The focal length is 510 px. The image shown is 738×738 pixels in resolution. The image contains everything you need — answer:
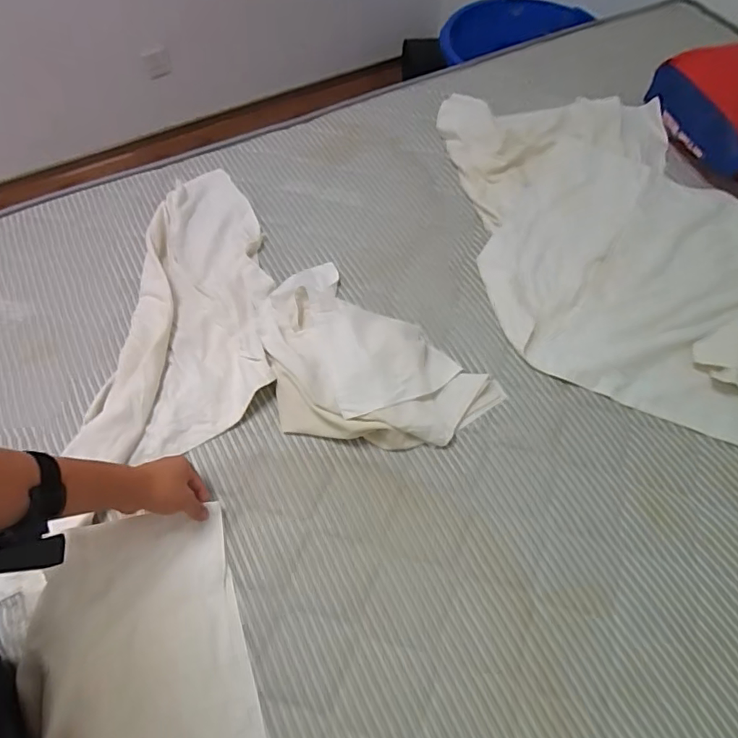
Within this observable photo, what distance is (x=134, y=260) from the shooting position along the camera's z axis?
891 millimetres

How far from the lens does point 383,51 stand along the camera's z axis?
207.6 centimetres

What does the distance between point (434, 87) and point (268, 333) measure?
726 mm

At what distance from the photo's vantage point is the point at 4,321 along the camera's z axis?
2.712ft

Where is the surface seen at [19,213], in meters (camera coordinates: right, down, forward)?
(-0.651, -0.290, 0.949)

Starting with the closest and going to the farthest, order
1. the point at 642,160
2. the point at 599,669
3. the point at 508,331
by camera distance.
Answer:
the point at 599,669
the point at 508,331
the point at 642,160

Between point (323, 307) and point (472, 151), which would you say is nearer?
point (323, 307)

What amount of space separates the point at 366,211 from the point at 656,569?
2.475 ft

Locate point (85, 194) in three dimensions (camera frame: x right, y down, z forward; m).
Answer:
(-0.548, -0.336, 0.985)

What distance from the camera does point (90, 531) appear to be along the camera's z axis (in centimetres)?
60.2

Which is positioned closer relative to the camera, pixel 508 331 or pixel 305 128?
pixel 508 331

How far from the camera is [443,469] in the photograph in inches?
29.76

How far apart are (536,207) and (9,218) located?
3.248 feet

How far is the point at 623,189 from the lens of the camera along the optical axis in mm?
977

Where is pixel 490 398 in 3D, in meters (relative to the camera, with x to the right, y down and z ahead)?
(0.191, 0.046, 0.798)

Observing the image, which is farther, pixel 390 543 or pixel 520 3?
pixel 520 3

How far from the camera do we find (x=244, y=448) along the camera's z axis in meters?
0.749

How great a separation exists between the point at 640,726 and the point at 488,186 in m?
0.892

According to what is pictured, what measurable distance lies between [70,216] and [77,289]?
17.8 cm

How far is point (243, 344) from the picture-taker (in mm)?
790

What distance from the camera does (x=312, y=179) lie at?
1003 mm

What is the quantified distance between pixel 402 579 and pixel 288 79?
1898mm

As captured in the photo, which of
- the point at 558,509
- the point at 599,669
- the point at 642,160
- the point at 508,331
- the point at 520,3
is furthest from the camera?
the point at 520,3
